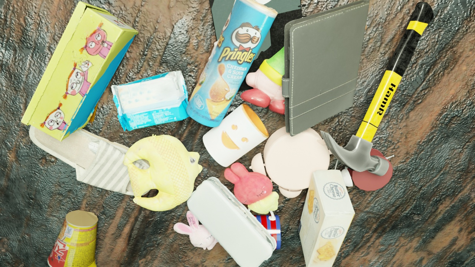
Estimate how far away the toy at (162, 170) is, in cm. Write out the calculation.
Opposite edges: (124, 164), (201, 165)
True size ≈ 15.8 cm
Size in pixels = √((201 − 124)² + (165 − 164)²) = 77 px
Focal length ≈ 340 px
Distance = focal length × true size / size in pixels = 340 × 15.8 / 77 = 69.8 cm
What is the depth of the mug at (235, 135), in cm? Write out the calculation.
Opposite edges: (209, 154), (259, 117)
True size ≈ 12.2 cm
Size in pixels = √((259 − 209)² + (154 − 117)²) = 62 px
Distance = focal length × true size / size in pixels = 340 × 12.2 / 62 = 66.9 cm
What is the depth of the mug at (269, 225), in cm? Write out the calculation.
Opposite edges: (257, 215), (279, 249)
True size ≈ 9.0 cm
Size in pixels = √((279 − 257)² + (249 − 215)²) = 40 px
Distance = focal length × true size / size in pixels = 340 × 9.0 / 40 = 76.5 cm
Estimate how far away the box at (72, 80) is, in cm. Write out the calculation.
Opposite edges: (110, 13), (48, 135)
True size ≈ 23.7 cm
Size in pixels = √((110 − 48)² + (135 − 13)²) = 137 px
Distance = focal length × true size / size in pixels = 340 × 23.7 / 137 = 58.8 cm
